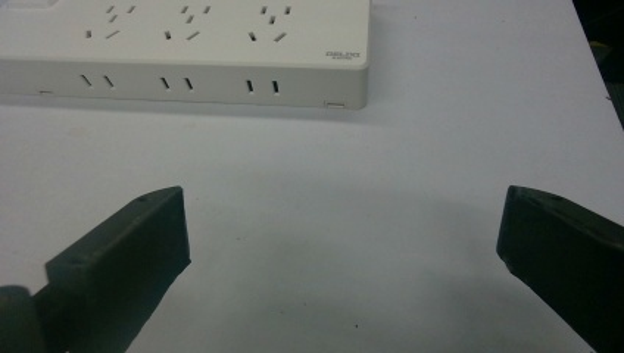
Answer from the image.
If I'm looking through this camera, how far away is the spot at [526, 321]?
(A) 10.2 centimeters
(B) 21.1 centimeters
(A)

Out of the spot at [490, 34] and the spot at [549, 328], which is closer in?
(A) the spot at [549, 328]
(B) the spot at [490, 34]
(A)

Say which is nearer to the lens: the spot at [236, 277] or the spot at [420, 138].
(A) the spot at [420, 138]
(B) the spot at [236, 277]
(B)

